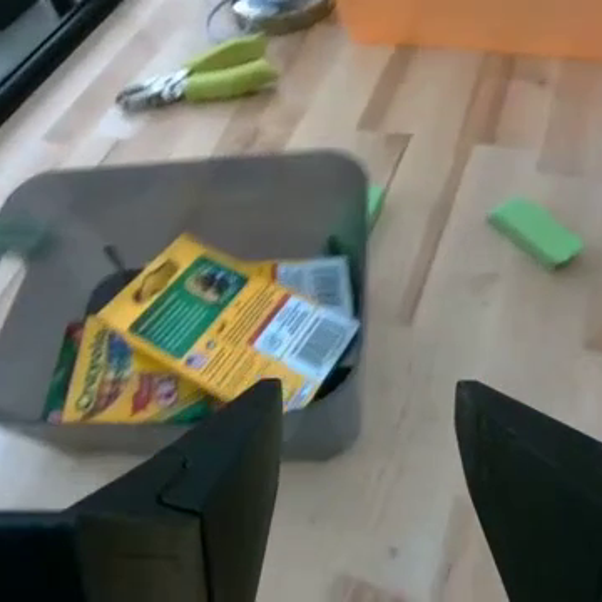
Pushing it toward the image centre, which direction does the orange container seen at x=550, y=27 go: right or left?
Left.
For a narrow frame that holds only half the photo, right or left, which half should go in so the part of the orange container seen at x=550, y=27 is included?
Right.
